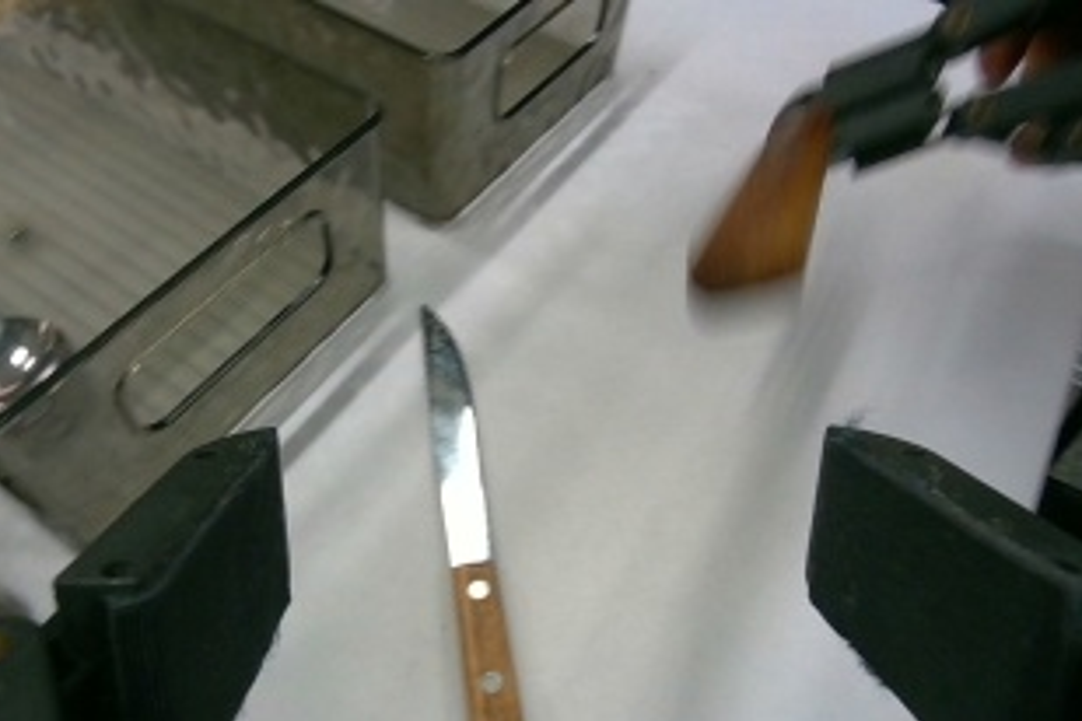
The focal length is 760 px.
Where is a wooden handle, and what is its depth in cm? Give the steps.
Pixel: (751, 218)
Opposite edges: (745, 187), (811, 225)
Size in the image = sqrt((811 - 745)^2 + (225 - 187)^2) = 76 px
Actual size: about 2.1 cm
Distance from the camera = focal length * actual size / size in the image = 760 * 2.1 / 76 = 21.0 cm
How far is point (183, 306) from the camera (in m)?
0.202
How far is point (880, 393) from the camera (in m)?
0.284
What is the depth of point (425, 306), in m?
0.292
